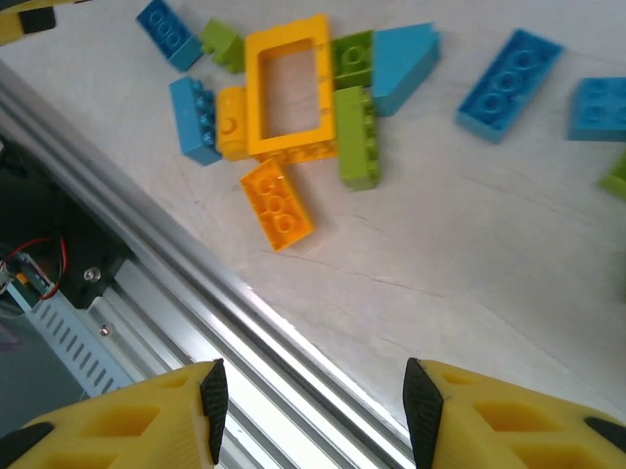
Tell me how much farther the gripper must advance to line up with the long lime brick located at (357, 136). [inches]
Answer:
7.3 inches.
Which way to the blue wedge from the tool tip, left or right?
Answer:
Right.
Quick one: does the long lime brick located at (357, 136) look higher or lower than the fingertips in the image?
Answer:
Higher.
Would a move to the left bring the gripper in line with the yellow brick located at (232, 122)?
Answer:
Yes.
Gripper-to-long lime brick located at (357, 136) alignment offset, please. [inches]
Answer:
Right 1.2 inches and up 0.8 inches.
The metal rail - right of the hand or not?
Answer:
No.
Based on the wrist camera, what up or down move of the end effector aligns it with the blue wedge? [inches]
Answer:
Up 2.5 inches.
